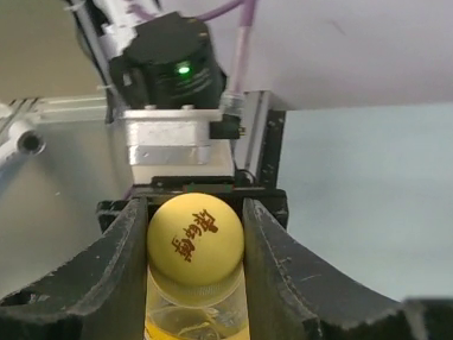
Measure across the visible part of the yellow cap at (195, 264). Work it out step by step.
Actual size ~ 3.1 cm
Opposite edges: (195, 193), (195, 303)
Apparent size = 303 - 193 = 110 px
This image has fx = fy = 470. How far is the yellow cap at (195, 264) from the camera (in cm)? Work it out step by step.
Depth = focal length * actual size / apparent size = 470 * 3.1 / 110 = 13.2 cm
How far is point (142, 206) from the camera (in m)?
0.14
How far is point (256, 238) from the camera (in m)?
0.11
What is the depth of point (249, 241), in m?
0.12
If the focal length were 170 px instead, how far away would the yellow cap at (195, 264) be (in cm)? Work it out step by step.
Depth = focal length * actual size / apparent size = 170 * 3.1 / 110 = 4.8 cm
